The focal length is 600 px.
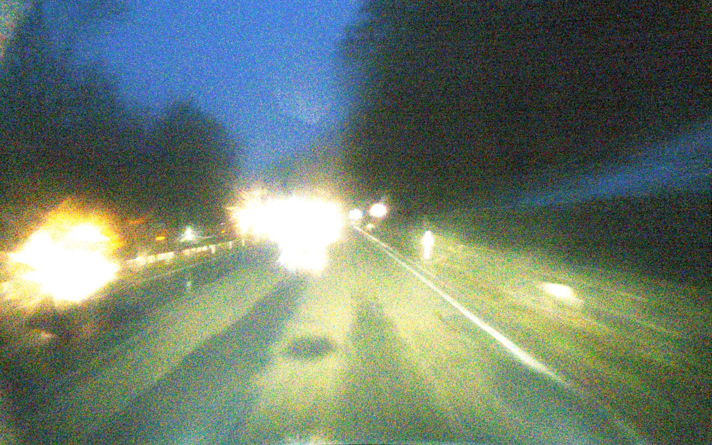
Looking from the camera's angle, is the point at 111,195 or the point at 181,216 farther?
the point at 111,195

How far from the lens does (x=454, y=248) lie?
1835 centimetres

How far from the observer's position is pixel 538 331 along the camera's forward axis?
7.79 metres

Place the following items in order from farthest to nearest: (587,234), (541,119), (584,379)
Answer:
1. (541,119)
2. (587,234)
3. (584,379)

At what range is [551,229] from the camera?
32.9 feet

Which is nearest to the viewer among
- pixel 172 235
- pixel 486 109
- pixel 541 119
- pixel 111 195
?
pixel 541 119

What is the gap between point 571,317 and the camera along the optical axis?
818 centimetres

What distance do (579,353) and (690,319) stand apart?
46.9 inches

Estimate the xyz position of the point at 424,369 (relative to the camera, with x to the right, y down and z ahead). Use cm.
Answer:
(64, 148, 619)

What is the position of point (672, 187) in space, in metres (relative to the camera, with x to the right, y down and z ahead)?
(3.44, -0.33, 6.64)

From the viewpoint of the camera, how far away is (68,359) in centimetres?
637

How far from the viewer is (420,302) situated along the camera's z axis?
11.1 metres

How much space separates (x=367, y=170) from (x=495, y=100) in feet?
126

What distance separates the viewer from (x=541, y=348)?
288 inches

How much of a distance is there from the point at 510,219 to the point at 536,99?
688 cm

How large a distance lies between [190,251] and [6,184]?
21.4ft

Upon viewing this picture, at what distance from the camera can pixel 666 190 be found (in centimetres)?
663

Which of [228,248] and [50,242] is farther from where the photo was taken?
[50,242]

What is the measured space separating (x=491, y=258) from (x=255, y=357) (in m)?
8.03

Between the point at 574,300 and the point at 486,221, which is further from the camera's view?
the point at 486,221

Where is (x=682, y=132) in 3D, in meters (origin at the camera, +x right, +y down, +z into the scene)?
(5.67, -1.45, 10.60)

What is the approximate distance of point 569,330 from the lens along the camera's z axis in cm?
754

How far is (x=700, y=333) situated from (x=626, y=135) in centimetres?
863
